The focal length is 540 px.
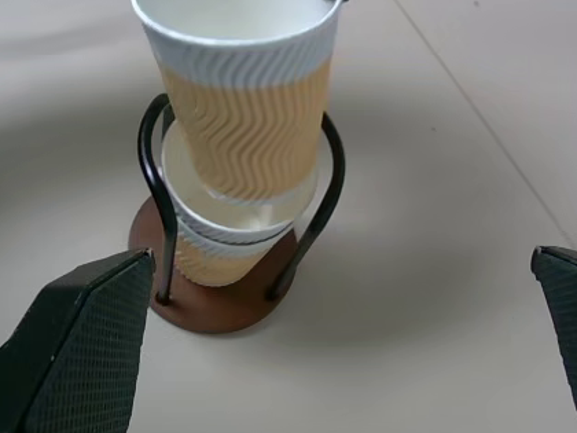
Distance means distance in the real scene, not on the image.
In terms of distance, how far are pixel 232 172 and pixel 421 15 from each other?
0.36 metres

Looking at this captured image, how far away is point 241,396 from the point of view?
314mm

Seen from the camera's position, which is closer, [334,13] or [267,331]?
[334,13]

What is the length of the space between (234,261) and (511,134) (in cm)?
30.1

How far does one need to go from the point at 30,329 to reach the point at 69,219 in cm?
28.6

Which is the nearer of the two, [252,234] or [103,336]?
[103,336]

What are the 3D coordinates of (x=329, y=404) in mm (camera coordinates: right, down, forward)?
(24, 111, 322)

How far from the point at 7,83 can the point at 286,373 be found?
0.876 feet

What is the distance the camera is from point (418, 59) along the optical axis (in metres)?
0.47

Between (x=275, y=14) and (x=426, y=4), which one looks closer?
(x=275, y=14)

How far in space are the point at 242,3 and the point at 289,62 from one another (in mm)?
48

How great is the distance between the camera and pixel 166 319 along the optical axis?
1.039 ft

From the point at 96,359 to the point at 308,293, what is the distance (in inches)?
10.91

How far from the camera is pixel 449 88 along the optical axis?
1.526ft

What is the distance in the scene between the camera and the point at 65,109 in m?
0.37

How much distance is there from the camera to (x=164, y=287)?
29.4 centimetres

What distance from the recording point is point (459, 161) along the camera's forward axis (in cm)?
43.0

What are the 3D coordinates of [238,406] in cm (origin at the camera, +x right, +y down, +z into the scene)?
(-2.8, 10.8, 31.1)

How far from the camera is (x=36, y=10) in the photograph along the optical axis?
39.5 centimetres

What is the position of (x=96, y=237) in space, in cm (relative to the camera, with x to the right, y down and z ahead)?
(-11.8, 1.3, 33.4)

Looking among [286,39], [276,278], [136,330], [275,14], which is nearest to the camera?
[136,330]

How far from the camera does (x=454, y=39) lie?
1.623 feet

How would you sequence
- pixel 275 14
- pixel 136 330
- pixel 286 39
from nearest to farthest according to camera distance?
pixel 136 330, pixel 286 39, pixel 275 14
